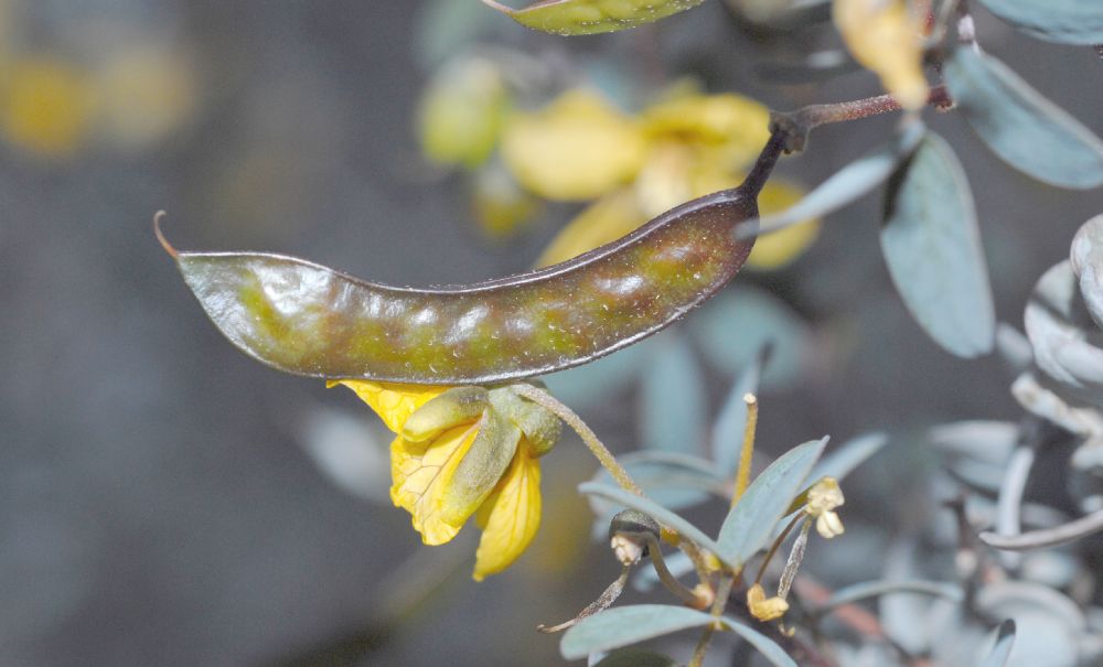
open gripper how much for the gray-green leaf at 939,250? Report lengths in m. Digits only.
0.006
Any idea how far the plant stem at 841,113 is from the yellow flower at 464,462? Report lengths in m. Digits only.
0.028
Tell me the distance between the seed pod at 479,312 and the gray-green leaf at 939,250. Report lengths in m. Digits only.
0.031
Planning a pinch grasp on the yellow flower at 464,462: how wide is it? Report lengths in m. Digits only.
0.009
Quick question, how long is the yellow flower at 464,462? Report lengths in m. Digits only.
0.013
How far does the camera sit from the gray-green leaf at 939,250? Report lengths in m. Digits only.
0.097
